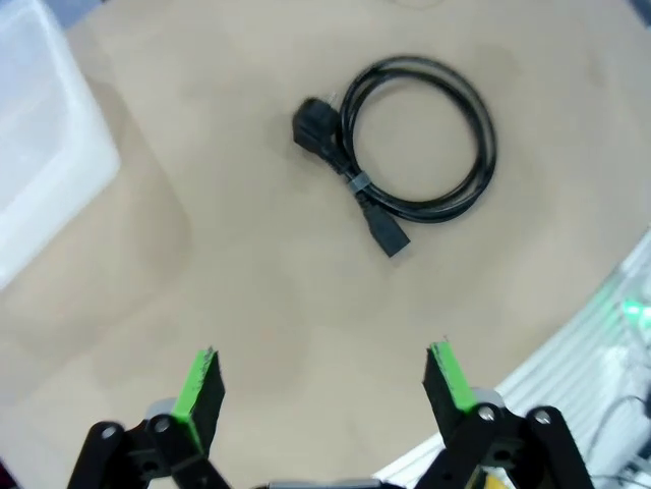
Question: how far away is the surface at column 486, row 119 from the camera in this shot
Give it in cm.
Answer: Its depth is about 33.2 cm.

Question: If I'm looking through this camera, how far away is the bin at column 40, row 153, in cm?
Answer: That's 28.2 cm.

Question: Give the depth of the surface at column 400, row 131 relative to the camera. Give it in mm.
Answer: Somewhere near 326 mm.

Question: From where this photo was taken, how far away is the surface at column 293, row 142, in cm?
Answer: 31.7 cm or so.

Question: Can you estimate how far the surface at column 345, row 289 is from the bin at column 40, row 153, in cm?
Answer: About 33.4 cm.

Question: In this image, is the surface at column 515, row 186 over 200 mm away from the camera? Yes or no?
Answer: Yes

